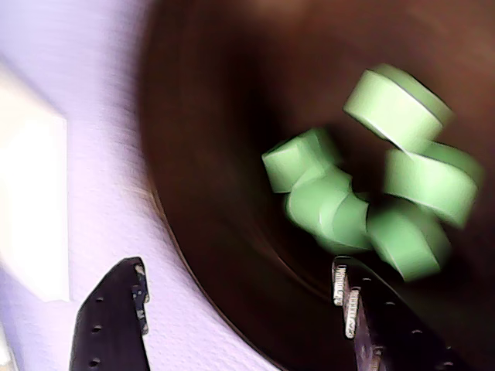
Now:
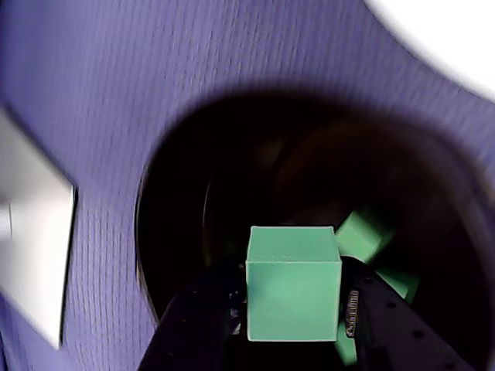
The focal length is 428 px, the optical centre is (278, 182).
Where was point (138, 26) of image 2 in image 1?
out of view
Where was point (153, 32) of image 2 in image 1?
out of view
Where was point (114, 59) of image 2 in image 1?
out of view
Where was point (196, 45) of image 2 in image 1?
out of view
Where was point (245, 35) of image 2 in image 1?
out of view
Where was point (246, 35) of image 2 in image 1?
out of view
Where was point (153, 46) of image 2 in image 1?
out of view
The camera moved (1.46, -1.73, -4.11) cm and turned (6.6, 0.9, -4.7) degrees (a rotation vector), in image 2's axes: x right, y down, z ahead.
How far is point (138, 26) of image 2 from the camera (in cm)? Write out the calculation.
In image 1: out of view, so can't triangulate
Estimated depth ≈ 29.3 cm
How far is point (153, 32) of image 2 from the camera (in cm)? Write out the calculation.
In image 1: out of view, so can't triangulate
Estimated depth ≈ 28.6 cm
